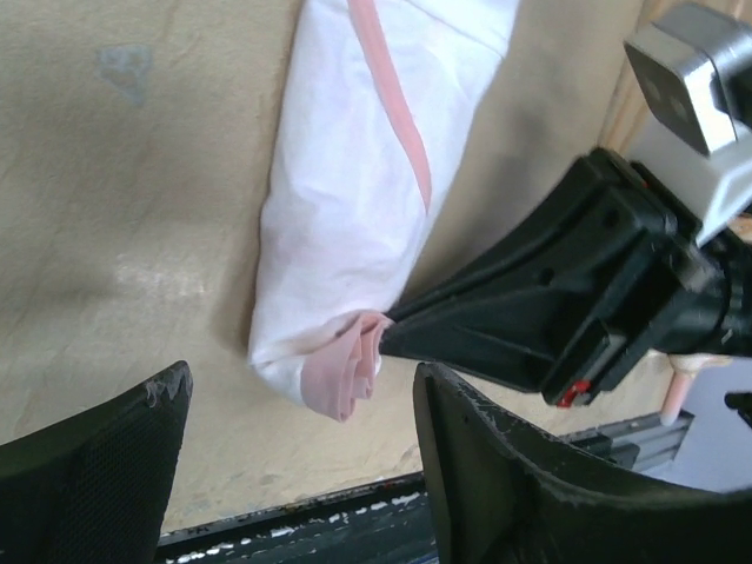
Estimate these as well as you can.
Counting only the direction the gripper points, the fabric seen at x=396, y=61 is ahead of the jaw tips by 103 millimetres.
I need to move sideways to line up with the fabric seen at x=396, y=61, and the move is 29 millimetres right.
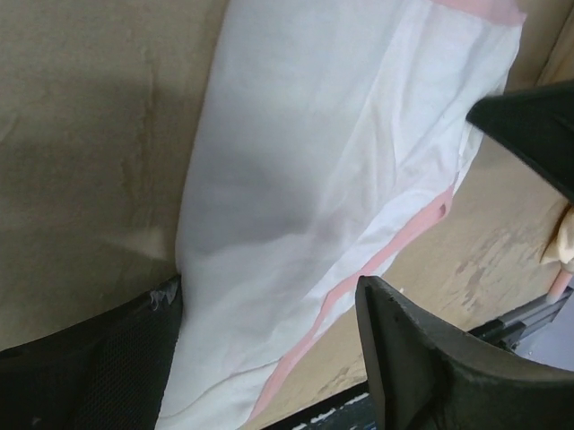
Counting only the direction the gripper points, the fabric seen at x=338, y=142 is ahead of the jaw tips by 45 millimetres.
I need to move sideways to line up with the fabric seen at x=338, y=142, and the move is 24 millimetres right.
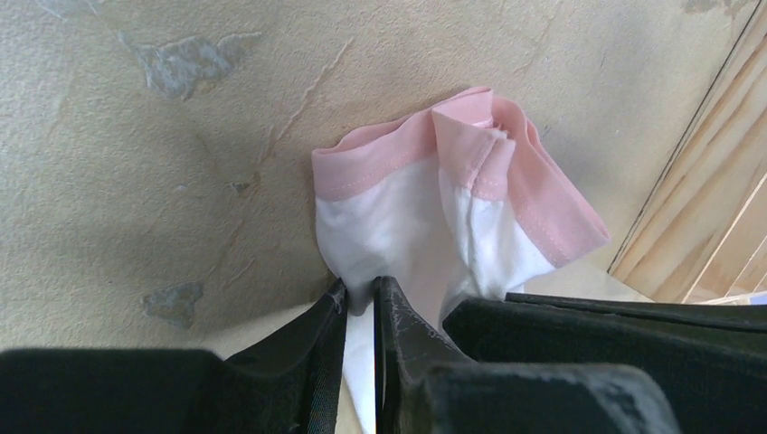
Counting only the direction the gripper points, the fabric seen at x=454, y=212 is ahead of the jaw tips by 6 millimetres.
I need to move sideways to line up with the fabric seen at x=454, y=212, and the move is 29 millimetres right.
